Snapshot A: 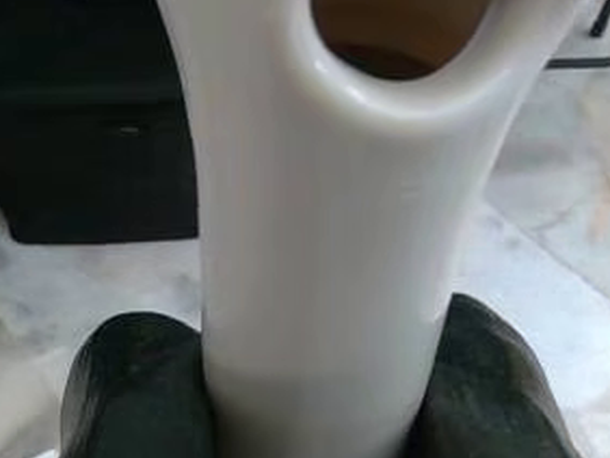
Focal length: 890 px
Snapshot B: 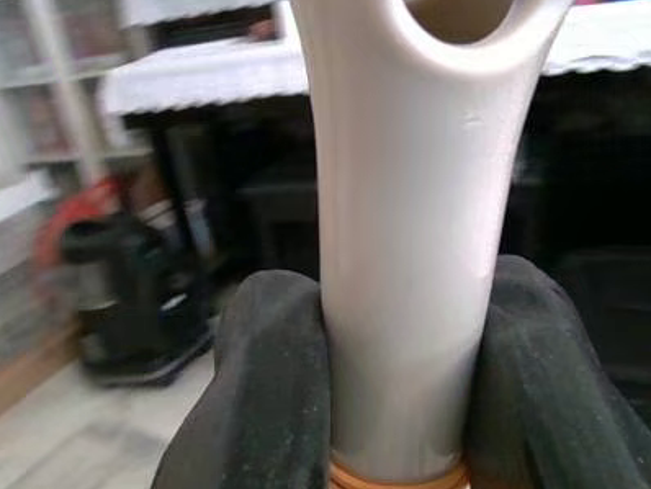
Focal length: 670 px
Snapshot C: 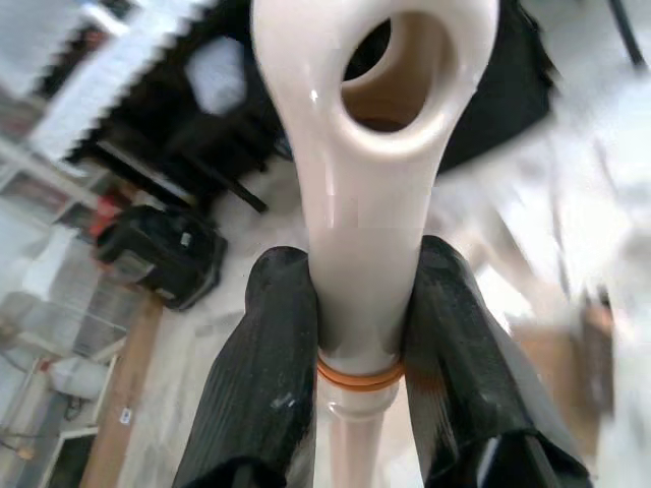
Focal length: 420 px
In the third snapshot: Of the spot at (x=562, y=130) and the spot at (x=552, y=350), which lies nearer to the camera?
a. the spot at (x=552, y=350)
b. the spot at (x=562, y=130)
a
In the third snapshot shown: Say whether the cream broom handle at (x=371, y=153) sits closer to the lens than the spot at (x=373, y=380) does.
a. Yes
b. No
a
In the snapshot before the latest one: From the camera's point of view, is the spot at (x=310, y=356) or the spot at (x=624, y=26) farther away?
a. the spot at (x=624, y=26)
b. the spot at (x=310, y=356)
a
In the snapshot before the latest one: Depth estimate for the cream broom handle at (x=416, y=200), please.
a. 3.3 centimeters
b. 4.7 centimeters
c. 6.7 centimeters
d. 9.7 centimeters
c
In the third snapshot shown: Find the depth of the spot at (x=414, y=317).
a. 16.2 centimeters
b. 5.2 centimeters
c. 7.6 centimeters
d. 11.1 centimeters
c
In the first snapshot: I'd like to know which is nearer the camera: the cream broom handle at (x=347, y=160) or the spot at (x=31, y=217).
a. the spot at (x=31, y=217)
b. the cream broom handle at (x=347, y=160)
b
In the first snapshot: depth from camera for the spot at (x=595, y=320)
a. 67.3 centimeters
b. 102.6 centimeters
b
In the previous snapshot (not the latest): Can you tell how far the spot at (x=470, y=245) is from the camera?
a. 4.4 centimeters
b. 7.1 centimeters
b
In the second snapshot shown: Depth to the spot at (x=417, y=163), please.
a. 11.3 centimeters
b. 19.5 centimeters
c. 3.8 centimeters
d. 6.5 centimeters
d
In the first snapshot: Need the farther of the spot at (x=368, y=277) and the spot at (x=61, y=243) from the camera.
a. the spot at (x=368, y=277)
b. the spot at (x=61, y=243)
b
